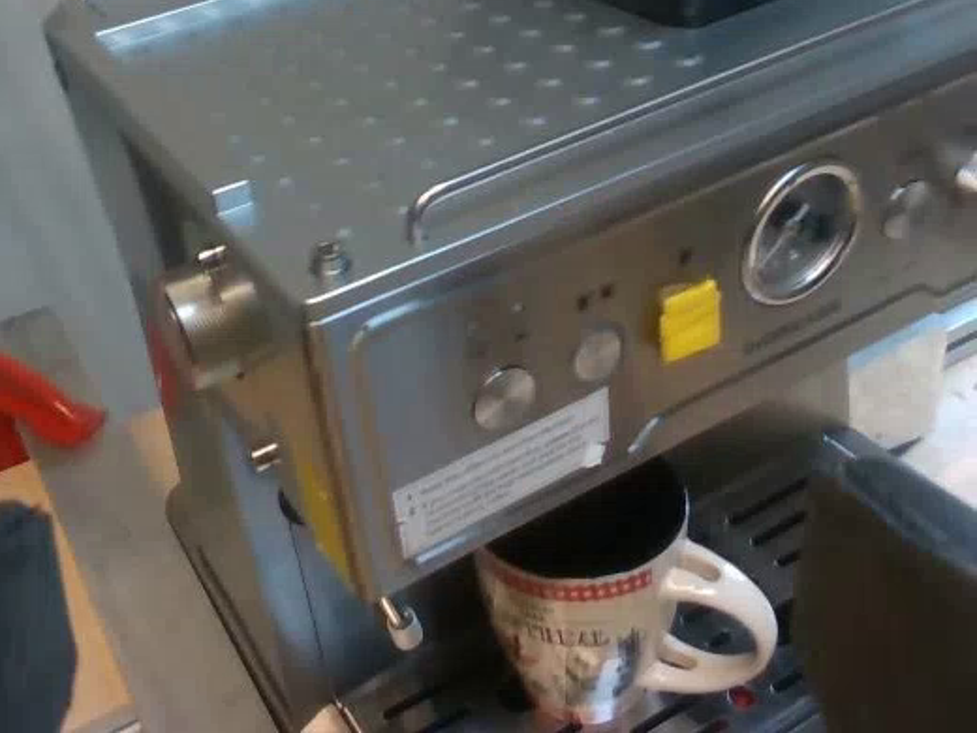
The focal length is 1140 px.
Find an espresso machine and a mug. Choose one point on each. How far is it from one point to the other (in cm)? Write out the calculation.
Espresso machine: at (511, 196), depth ≈ 27.2 cm
Mug: at (583, 587), depth ≈ 39.4 cm
Offset across the image ≈ 12.8 cm
Depth offset = 39.4 − 27.2 = 12.2 cm
Total distance = √(offset across the image² + depth offset²) = √(12.8² + 12.2²) = 17.7 cm
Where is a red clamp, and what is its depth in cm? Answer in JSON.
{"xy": [2, 393], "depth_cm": 67.6}
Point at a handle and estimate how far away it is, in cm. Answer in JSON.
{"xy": [703, 577], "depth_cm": 40.9}
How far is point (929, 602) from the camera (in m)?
0.089
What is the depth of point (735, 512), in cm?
54.3
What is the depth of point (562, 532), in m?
0.423
